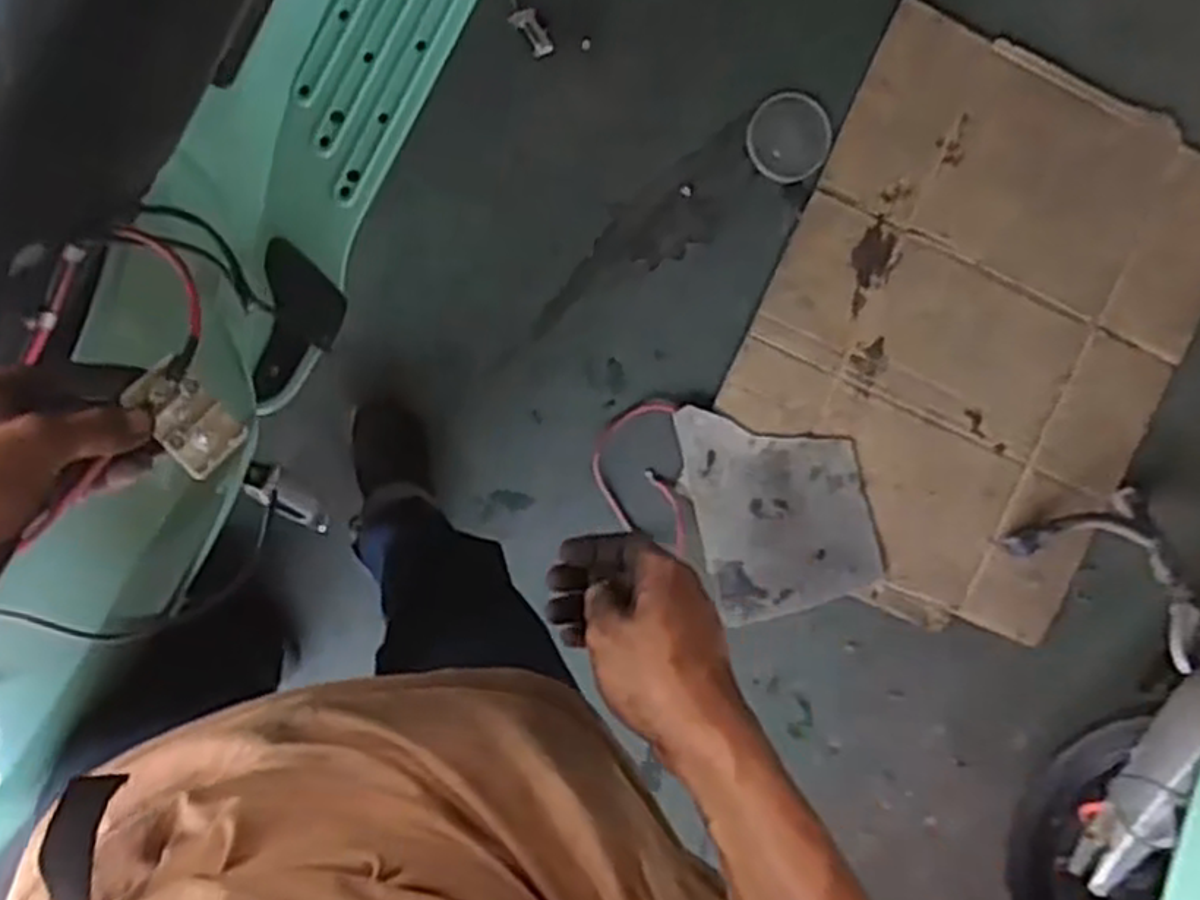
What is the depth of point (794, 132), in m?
1.354
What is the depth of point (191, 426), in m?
0.496
